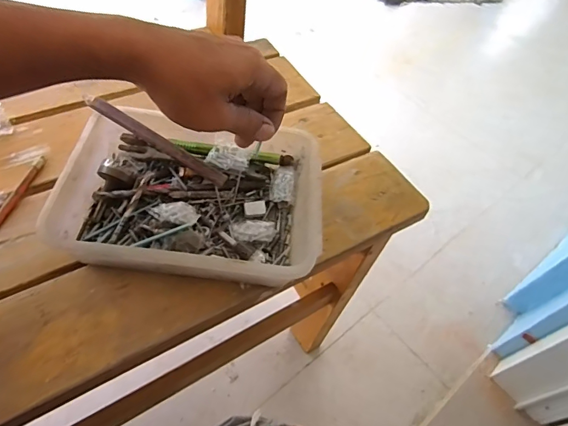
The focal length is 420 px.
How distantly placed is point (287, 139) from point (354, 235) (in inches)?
4.64

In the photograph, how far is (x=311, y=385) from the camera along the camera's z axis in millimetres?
744

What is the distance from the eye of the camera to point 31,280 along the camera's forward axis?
1.151 ft

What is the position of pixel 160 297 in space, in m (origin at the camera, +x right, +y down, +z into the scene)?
(-0.106, 0.072, 0.358)

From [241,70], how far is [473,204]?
908 mm

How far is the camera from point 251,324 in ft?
1.75

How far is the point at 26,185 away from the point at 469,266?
0.85m

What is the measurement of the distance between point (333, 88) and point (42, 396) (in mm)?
1101

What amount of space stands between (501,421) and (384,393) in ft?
0.65

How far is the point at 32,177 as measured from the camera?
40.8 cm

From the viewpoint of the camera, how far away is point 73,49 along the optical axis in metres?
0.25

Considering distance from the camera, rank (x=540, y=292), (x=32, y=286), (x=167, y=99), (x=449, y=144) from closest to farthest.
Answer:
1. (x=167, y=99)
2. (x=32, y=286)
3. (x=540, y=292)
4. (x=449, y=144)

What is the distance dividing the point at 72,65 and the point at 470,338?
825mm

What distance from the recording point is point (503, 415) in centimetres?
73.8

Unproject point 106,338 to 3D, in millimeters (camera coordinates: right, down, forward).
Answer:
(-141, 100, 328)

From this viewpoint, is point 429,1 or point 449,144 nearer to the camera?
point 449,144

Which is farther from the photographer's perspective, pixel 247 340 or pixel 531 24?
pixel 531 24

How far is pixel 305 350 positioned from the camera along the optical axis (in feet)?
2.52

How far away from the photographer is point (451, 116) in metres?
1.27

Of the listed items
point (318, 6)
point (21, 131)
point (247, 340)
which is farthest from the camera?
point (318, 6)

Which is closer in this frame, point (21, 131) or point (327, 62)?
point (21, 131)

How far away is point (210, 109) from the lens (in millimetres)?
304

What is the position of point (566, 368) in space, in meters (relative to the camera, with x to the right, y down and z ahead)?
(0.416, 0.230, 0.646)
